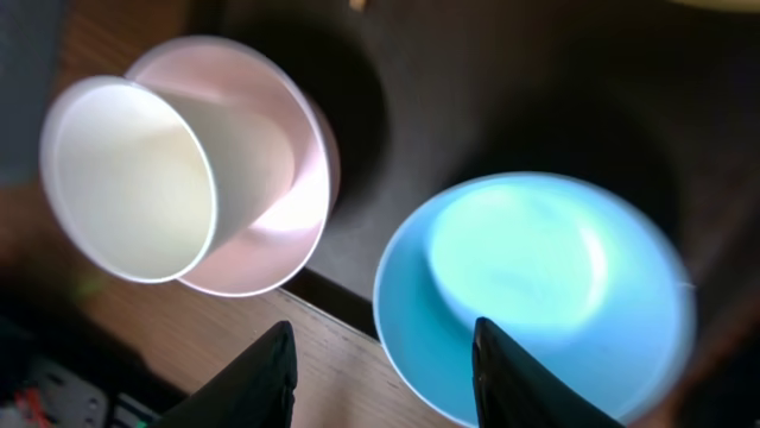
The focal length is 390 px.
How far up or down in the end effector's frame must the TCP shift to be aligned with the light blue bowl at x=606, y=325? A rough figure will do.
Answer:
Down by 0.05 metres
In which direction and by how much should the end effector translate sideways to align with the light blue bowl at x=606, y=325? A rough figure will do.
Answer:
Right by 0.11 metres
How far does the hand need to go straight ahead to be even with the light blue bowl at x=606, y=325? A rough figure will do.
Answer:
0.07 metres
